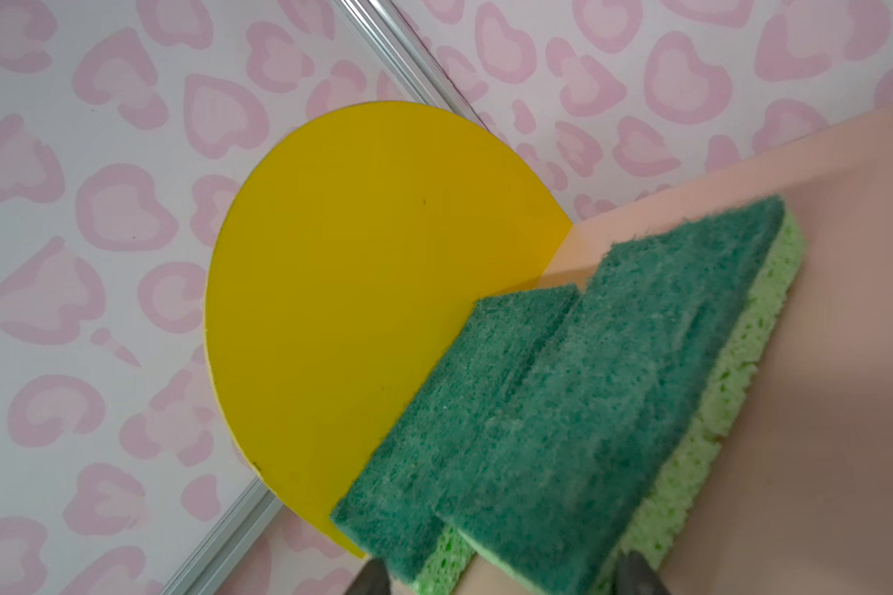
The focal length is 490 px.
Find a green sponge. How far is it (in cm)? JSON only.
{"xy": [542, 494], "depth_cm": 12.4}
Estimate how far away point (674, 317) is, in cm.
13.5
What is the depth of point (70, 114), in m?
0.404
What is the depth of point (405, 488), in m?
0.172
